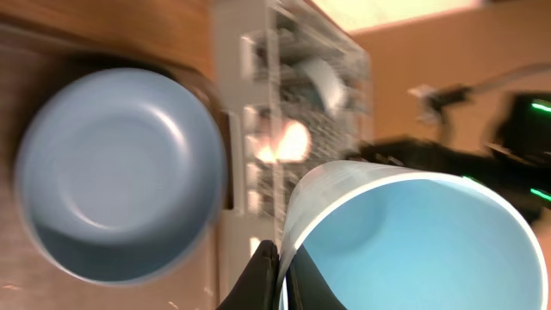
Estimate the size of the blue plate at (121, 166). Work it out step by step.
True size ~ 19.7 cm
Opposite edges: (55, 264), (182, 87)
Size in pixels = sqrt((182 - 55)**2 + (264 - 87)**2) = 218 px
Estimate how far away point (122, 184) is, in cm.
29.7
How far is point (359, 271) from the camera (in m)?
0.140
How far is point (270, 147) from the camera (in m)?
0.380
